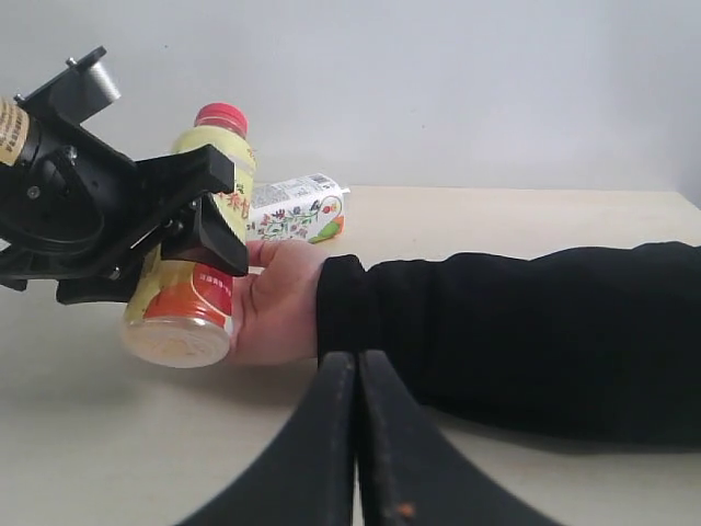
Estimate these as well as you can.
Please estimate how far the whitish bottle at x=296, y=209 lies from the spot at x=655, y=377. (Unit: cm) Digits only.
Answer: 32.2
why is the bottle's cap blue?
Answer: it isn't, the cap is red.
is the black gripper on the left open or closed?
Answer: closed around a bottle.
At what distance from the camera does the spot at x=671, y=262 appear in cm? Digits only.
Answer: 29.9
Need depth of the spot at x=643, y=163 from the camera. (Unit: cm) Digits only.
Answer: 66.9
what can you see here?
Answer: a robot gripper, a yellowish bottle with a red cap, a white carton with a colorful print, and a person's hand and dark-sleeved arm on a light table.
Find the difference in distance from the camera, the whitish bottle at x=296, y=209 versus the spot at x=655, y=377. (Unit: cm) Digits only.
Answer: 22.1
